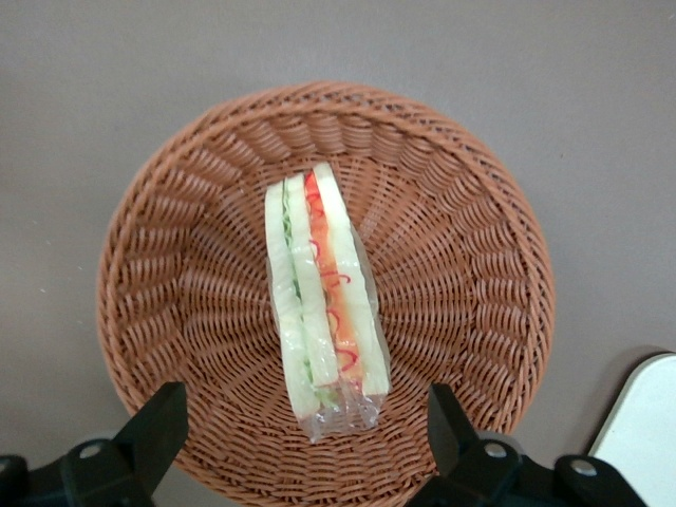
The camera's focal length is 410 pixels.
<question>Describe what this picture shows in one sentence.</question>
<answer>A wrapped sandwich with white bread and red and green fillings lies in a round brown woven basket on a grey surface, with black gripper fingers at the bottom edge.</answer>
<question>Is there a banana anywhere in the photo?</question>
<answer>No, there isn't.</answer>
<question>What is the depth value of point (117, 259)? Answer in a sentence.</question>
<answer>From the viewpoint of this photo, point (117, 259) is 25.6 centimeters away.</answer>
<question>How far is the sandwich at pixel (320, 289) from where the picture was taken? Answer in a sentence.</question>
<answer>The camera depth at the sandwich at pixel (320, 289) is 21.5 centimeters.</answer>
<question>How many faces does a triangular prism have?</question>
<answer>Five faces</answer>
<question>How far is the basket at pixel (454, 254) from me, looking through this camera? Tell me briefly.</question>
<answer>The depth of the basket at pixel (454, 254) is 29.4 centimeters.</answer>
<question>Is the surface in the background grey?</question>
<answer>Yes, it's grey.</answer>
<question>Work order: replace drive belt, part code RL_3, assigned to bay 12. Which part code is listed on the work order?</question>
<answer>RL_3</answer>
